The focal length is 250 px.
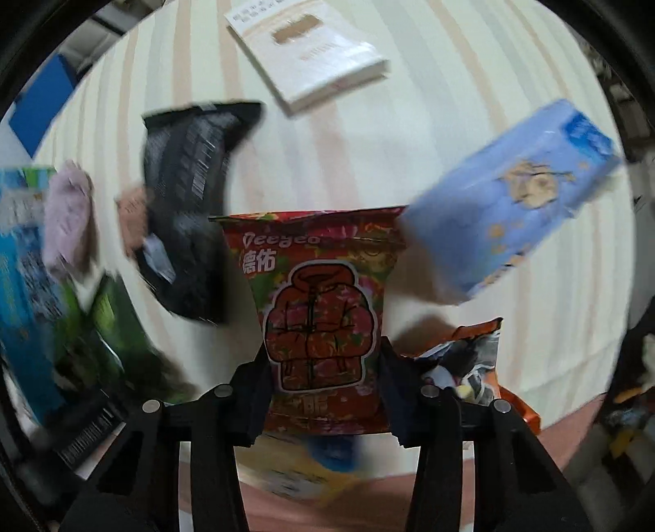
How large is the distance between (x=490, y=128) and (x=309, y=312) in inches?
5.18

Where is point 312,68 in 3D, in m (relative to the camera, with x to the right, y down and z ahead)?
(-0.007, -0.109, 0.098)

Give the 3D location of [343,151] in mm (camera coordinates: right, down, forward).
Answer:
(8, -60, 109)

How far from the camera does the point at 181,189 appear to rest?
0.112 meters

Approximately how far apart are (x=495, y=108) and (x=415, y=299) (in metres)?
0.118

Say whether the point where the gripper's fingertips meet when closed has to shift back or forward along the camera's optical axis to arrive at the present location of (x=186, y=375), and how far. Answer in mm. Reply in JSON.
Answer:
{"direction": "forward", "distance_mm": 23}

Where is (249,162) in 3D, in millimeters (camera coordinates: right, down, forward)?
(-39, -59, 115)

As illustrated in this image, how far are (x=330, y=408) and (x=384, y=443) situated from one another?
3.36 inches

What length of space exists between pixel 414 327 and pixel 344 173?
8.6cm

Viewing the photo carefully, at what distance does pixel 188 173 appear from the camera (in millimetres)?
110

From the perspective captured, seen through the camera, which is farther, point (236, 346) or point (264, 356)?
point (236, 346)

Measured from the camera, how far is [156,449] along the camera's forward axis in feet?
0.149

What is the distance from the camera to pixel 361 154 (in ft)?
0.356

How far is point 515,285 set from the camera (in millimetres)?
112

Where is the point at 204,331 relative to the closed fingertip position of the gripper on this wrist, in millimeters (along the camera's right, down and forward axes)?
(-76, -4, 12)

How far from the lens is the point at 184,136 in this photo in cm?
10.7

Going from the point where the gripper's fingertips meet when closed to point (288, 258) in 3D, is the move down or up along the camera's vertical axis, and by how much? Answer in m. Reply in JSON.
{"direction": "up", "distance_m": 0.044}

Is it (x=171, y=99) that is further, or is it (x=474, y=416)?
(x=171, y=99)

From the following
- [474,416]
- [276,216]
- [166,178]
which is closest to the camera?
[474,416]

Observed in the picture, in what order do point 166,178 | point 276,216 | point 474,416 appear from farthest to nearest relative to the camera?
point 166,178 > point 276,216 > point 474,416

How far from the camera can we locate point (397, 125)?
10.2 cm

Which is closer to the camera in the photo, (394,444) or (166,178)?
(166,178)

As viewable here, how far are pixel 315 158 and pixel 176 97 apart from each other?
108mm

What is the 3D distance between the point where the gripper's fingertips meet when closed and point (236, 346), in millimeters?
56

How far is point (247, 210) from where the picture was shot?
0.121 meters

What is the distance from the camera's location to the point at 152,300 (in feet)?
0.464

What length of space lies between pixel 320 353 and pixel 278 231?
0.050 meters
